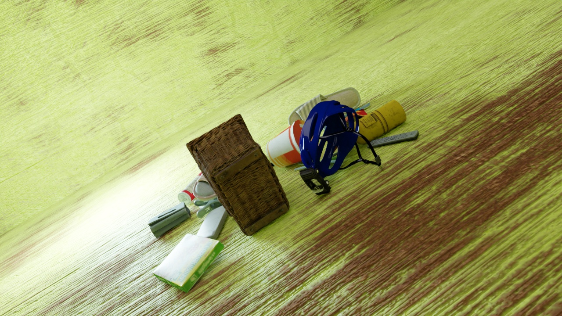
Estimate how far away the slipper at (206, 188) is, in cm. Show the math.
Edges: (201, 201), (258, 148)
Real size across the line of sight ≈ 24.0 cm
Apparent size = √((258 − 201)² + (201 − 148)²) = 78 px
Focal length ≈ 400 px
Depth = focal length × real size / apparent size = 400 × 24.0 / 78 = 123.1 cm
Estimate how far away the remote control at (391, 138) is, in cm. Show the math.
Edges: (371, 144), (418, 134)
Real size across the line of sight ≈ 12.4 cm
Apparent size = √((418 − 371)² + (144 − 134)²) = 48 px
Depth = focal length × real size / apparent size = 400 × 12.4 / 48 = 103.3 cm
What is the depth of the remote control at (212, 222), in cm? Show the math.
Edges: (222, 205), (206, 237)
Real size across the line of sight ≈ 9.8 cm
Apparent size = √((222 − 206)² + (237 − 205)²) = 36 px
Depth = focal length × real size / apparent size = 400 × 9.8 / 36 = 108.9 cm
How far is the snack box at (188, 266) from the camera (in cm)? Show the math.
Edges: (209, 238), (169, 284)
Real size across the line of sight ≈ 14.6 cm
Apparent size = √((209 − 169)² + (284 − 238)²) = 61 px
Depth = focal length × real size / apparent size = 400 × 14.6 / 61 = 95.7 cm
